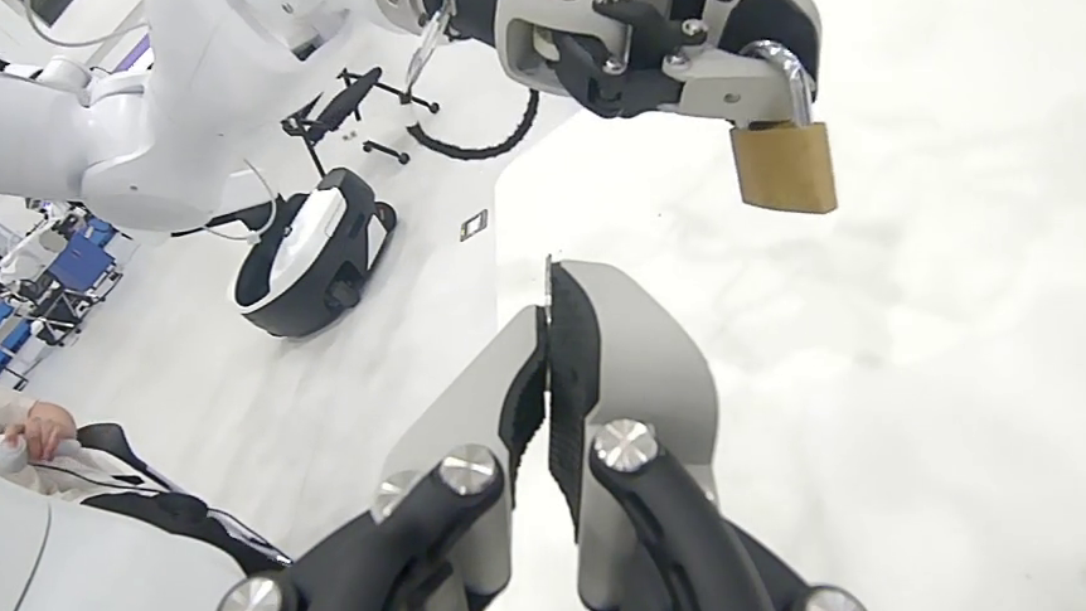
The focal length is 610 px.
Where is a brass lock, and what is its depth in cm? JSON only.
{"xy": [786, 165], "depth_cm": 22.8}
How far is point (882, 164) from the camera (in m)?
0.328
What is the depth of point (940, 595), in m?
0.196
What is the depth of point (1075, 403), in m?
0.203
